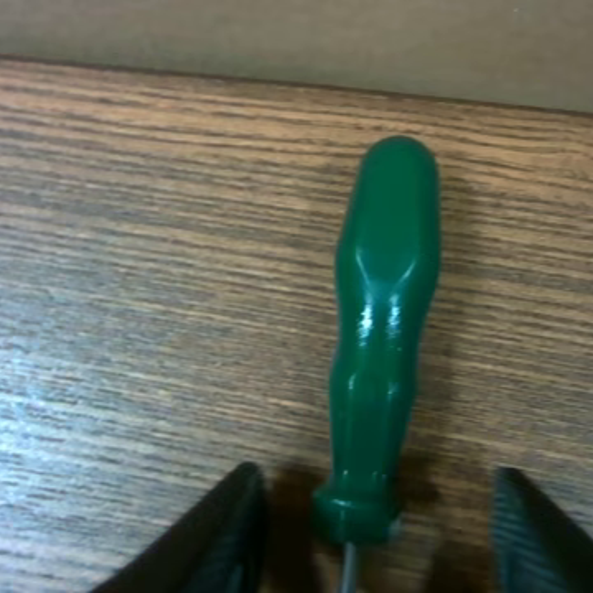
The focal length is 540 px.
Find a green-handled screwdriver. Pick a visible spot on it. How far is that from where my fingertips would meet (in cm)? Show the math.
Where the fingertips would meet: at (376, 490), depth ≈ 9.5 cm
Green-handled screwdriver: at (387, 254), depth ≈ 9.9 cm
Forward = object depth - fingertip depth = 9.9 - 9.5 = 0.4 cm
Right of the fingertips ≈ 0.2 cm
Down from the fingertips ≈ -4.2 cm
Straight-line distance = √(forward² + right² + down²) = √(0.4² + 0.2² + (-4.2)²) = 4.2 cm
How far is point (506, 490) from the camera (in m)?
0.083
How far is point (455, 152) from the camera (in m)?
0.123
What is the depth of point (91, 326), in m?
0.109
